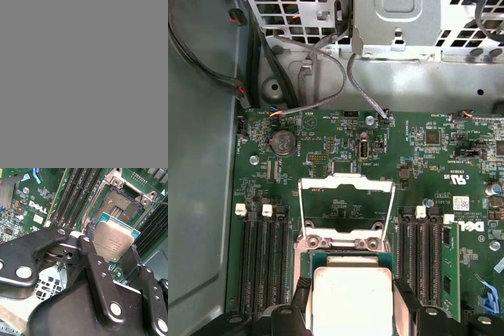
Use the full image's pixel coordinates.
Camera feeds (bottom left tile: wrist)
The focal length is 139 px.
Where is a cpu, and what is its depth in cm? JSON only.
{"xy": [114, 238], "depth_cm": 14.4}
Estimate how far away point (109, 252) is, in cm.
15.5
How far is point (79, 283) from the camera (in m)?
0.07
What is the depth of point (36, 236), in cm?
8.6
